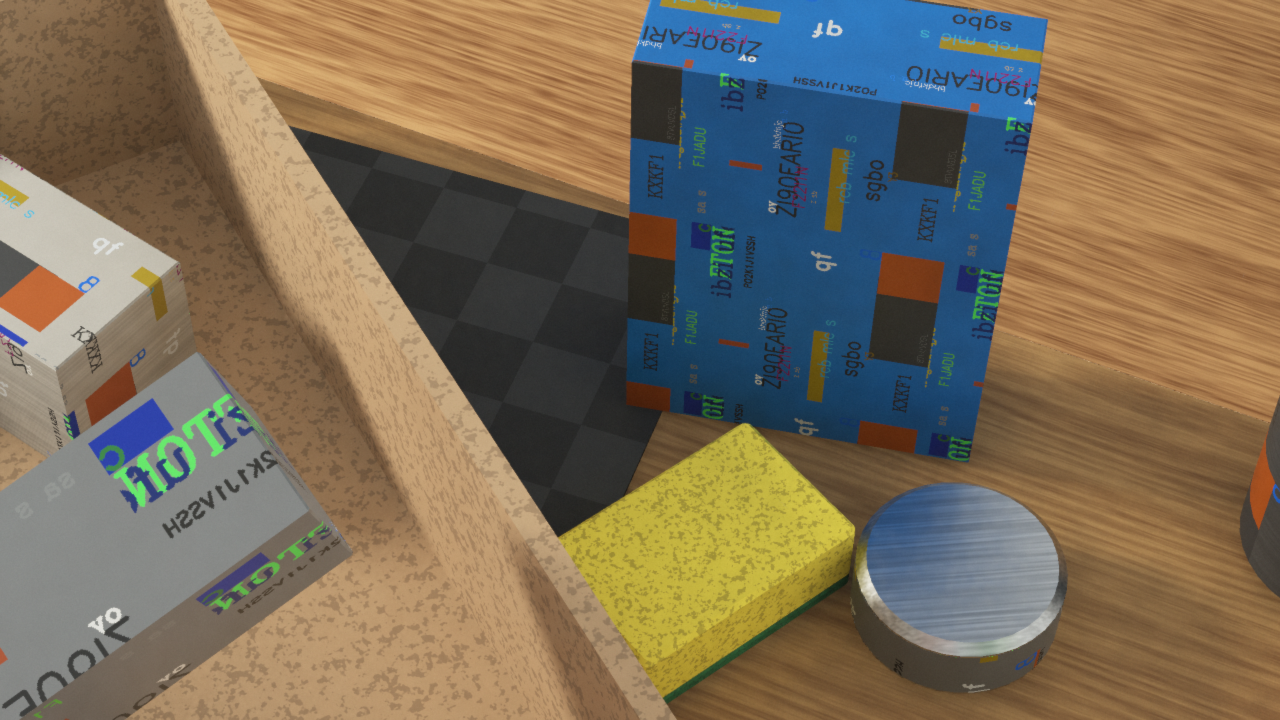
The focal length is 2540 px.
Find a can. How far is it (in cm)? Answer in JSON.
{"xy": [958, 587], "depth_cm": 100.6}
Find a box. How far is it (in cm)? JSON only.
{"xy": [825, 212], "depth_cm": 98.6}
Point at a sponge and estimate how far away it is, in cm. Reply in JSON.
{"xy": [712, 557], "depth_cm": 100.7}
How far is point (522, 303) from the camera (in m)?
1.141
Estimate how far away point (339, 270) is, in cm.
100.9
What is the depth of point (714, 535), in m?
1.014
